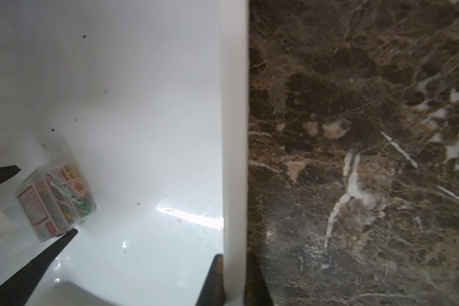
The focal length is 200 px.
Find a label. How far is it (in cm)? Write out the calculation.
Location: (36, 213)
Endpoints: (24, 190), (41, 222)
Size in the image = sqrt((41 - 24)^2 + (222 - 190)^2) = 36 px
Physical size ≈ 2.9 cm
Depth = focal length * physical size / size in the image = 200 * 2.9 / 36 = 16.1 cm
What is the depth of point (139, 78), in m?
0.14
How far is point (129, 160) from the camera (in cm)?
15.2
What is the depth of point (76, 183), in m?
0.17
